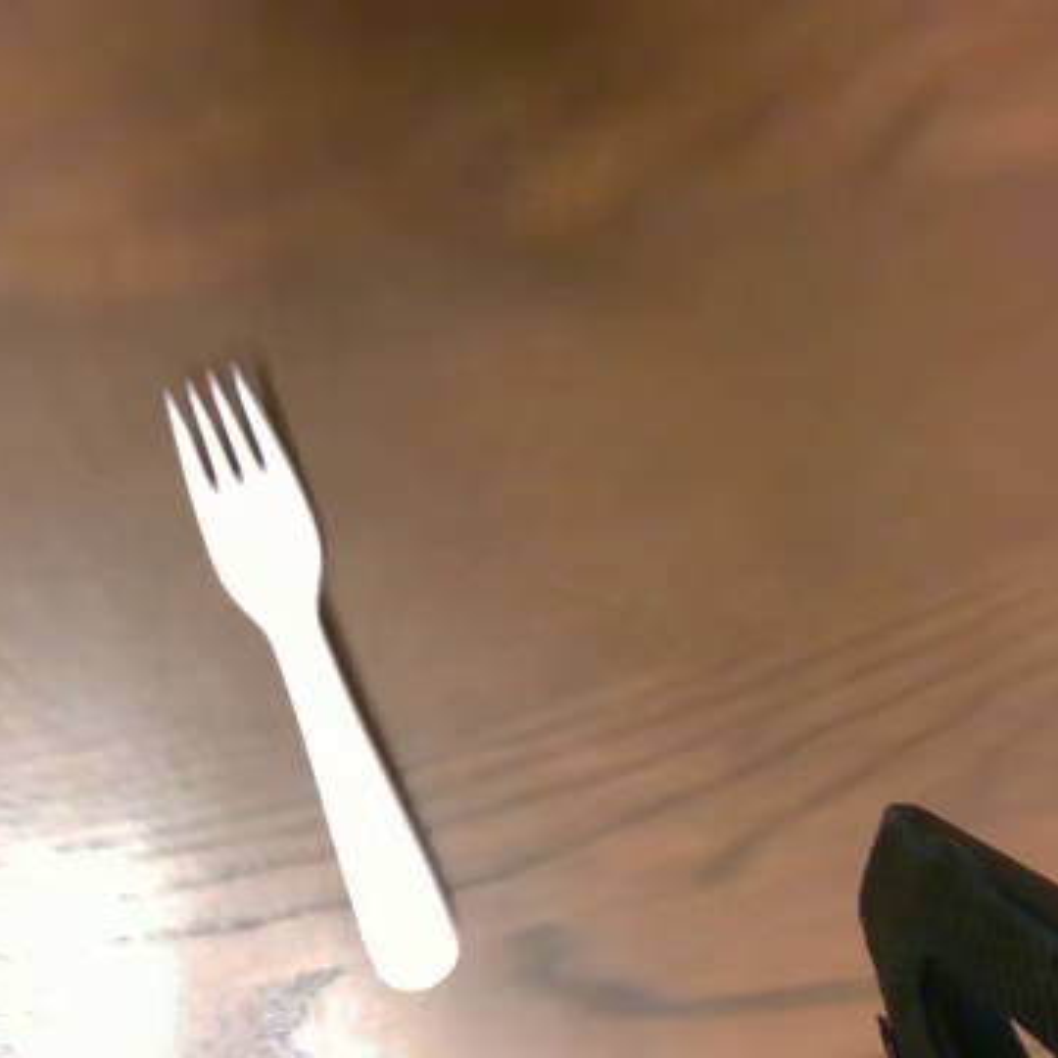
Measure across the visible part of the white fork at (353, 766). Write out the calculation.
Real span ≈ 15.6 cm
Edges: (217, 425), (439, 979)
Span in pixels = √((439 − 217)² + (979 − 425)²) = 597 px
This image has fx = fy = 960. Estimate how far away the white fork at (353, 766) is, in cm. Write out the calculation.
Depth = focal length × real span ÷ span in pixels = 960 × 15.6 ÷ 597 = 25.1 cm
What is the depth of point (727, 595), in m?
0.249
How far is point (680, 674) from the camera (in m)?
0.250
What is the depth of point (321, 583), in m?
0.235
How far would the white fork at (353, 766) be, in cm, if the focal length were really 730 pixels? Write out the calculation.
Depth = focal length × real span ÷ span in pixels = 730 × 15.6 ÷ 597 = 19.1 cm
